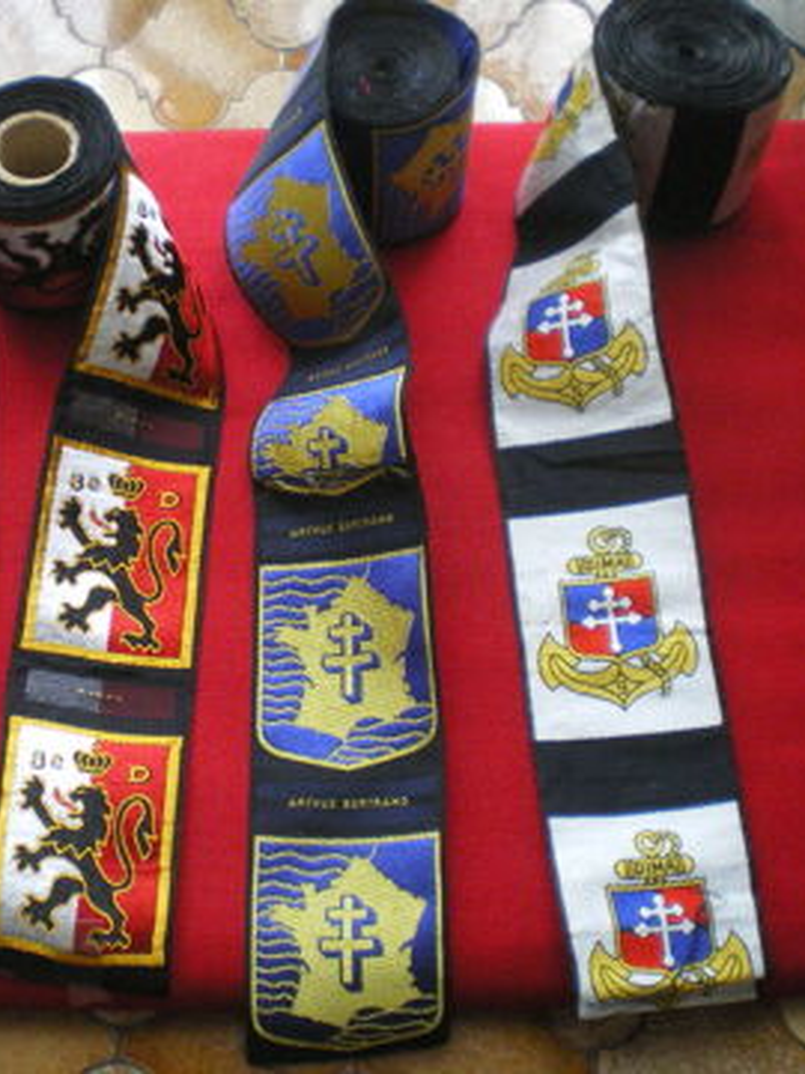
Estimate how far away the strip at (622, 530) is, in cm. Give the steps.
Opposite edges: (567, 79), (715, 1005)
True size ≈ 31.7 cm
Apparent size = √((715 - 567)² + (1005 - 79)²) = 938 px
Focal length ≈ 1570 px
Depth = focal length · true size / apparent size = 1570 · 31.7 / 938 = 53.1 cm
